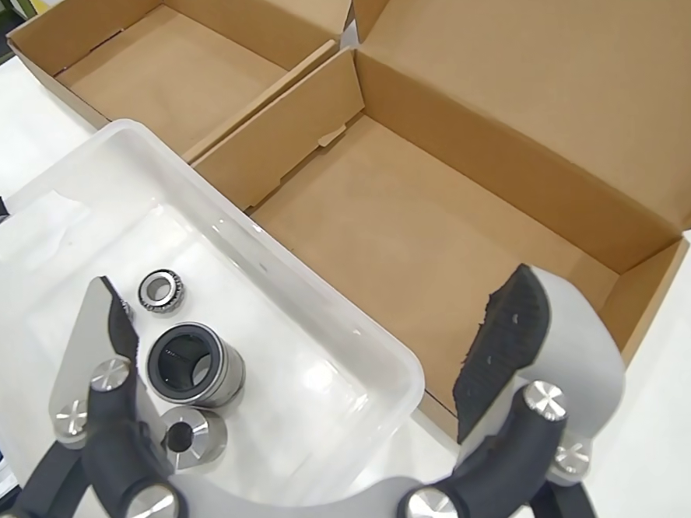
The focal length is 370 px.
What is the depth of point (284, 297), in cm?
30.5
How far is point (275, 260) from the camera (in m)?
0.24
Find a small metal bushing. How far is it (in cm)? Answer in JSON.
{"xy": [191, 368], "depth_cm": 26.7}
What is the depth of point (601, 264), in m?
0.30
